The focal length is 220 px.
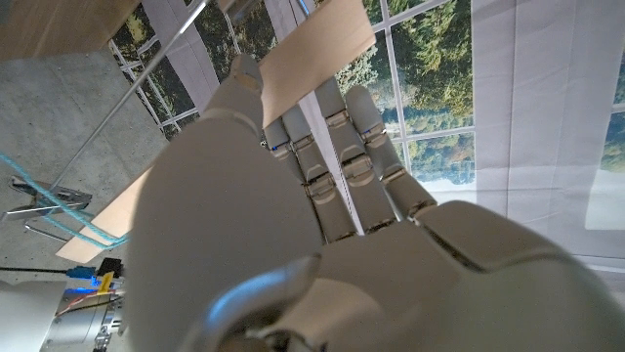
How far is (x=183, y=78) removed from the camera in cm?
66.4

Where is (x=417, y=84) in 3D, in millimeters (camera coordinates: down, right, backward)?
(-163, 201, -398)

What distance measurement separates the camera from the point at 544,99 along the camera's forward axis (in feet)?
1.084

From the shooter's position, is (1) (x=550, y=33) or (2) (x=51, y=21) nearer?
(1) (x=550, y=33)

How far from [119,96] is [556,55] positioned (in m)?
1.156

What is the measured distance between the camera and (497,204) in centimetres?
43.2

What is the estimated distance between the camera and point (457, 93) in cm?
37.7

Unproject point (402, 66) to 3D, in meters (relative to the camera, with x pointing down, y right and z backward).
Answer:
(-0.191, 0.173, -0.396)

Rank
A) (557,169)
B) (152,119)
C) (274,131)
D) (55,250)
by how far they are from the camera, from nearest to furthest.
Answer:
(274,131)
(557,169)
(55,250)
(152,119)

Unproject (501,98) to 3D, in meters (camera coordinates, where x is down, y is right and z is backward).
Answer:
(-0.124, 0.315, -0.353)

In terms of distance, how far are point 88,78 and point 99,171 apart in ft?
0.942

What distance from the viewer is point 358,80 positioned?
1.442ft

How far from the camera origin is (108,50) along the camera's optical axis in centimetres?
75.7

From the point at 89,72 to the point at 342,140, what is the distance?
1.021 m

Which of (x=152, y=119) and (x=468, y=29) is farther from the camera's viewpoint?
(x=152, y=119)

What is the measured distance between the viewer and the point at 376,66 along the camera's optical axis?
41.4 cm

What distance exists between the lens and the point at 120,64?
0.764 metres

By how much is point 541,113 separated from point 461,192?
0.553 ft

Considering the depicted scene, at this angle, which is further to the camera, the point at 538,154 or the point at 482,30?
the point at 538,154

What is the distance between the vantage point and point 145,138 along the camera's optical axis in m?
0.856

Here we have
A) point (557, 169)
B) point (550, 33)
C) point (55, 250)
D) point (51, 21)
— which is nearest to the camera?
point (550, 33)

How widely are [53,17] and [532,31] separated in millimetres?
945

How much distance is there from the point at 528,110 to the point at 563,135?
0.205 feet
